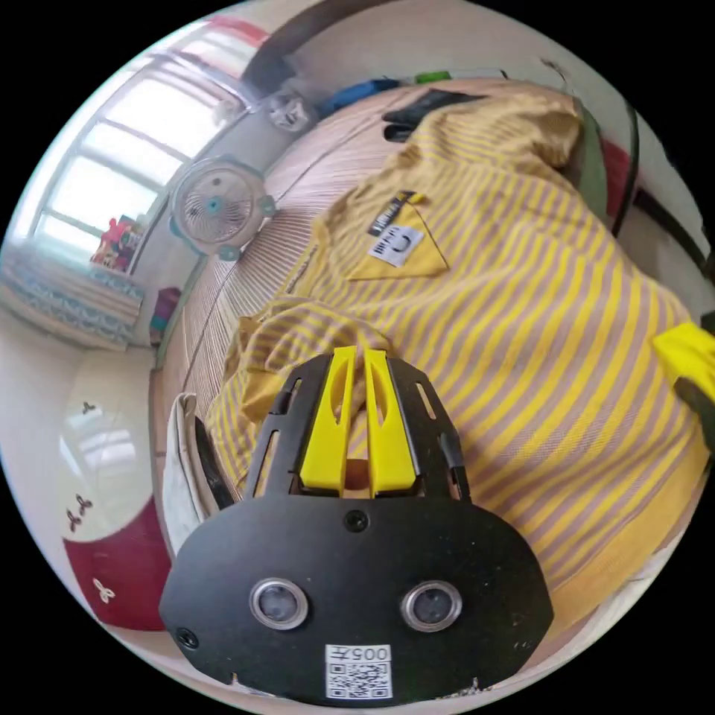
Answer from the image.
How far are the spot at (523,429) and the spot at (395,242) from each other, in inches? ~10.1 in.
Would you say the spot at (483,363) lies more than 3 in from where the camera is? Yes.
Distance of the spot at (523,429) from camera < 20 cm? Yes.
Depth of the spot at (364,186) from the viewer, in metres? ~0.307 m.
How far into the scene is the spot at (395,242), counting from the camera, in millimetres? ~252 mm.
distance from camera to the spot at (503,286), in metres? ~0.166 m.
